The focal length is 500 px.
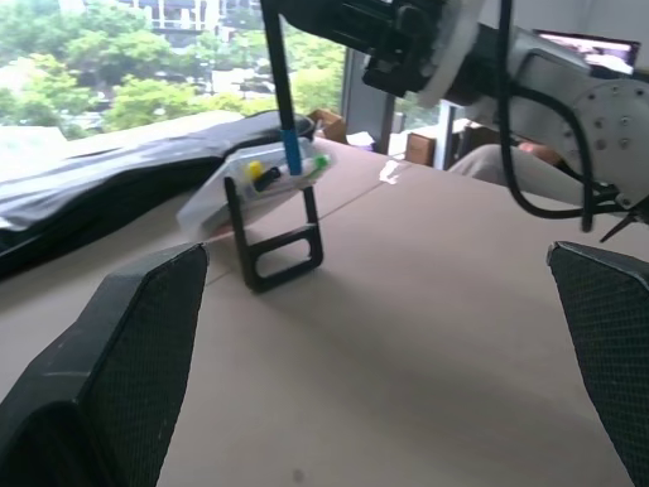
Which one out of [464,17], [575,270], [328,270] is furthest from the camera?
[328,270]

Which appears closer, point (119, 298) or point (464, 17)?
point (119, 298)

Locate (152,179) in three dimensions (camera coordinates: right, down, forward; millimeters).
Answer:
(-164, -61, 475)

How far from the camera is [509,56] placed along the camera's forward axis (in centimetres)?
26.0

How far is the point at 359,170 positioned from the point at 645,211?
428 millimetres

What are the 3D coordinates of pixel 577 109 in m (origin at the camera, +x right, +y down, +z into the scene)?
(0.136, -0.072, 0.263)

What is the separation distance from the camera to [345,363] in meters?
0.32

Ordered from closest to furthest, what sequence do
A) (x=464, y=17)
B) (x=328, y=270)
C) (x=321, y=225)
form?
(x=464, y=17), (x=328, y=270), (x=321, y=225)

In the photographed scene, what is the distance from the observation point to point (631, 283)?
7.4cm

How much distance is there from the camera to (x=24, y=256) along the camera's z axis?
1.199ft

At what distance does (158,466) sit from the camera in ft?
0.24

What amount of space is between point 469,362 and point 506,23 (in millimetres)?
207

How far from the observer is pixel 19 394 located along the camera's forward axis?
0.06m

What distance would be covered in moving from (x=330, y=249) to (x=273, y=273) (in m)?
0.07

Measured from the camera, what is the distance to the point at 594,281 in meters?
0.09

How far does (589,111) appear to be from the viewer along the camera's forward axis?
10.29 inches

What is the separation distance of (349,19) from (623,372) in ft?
0.75

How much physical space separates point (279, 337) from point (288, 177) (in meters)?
0.11

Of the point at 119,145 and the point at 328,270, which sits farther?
the point at 119,145

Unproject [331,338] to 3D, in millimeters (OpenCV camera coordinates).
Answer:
(5, 66, 348)

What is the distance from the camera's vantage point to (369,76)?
0.27 meters

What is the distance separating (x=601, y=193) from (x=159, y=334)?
0.28m

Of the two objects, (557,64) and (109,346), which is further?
(557,64)
